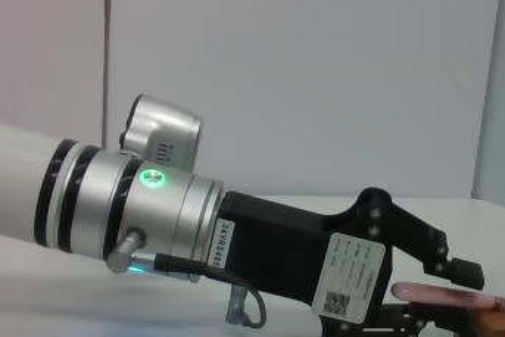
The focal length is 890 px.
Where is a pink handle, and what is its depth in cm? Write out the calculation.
Pixel: (411, 292)
Edge pixels: (391, 290), (501, 302)
Size in the image = sqrt((501 - 391)**2 + (302 - 290)**2) = 111 px
Physical size ~ 6.5 cm
Distance from the camera = focal length * physical size / size in the image = 890 * 6.5 / 111 = 52.1 cm
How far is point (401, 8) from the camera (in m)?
0.927
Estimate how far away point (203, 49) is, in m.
0.854
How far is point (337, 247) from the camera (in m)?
0.469
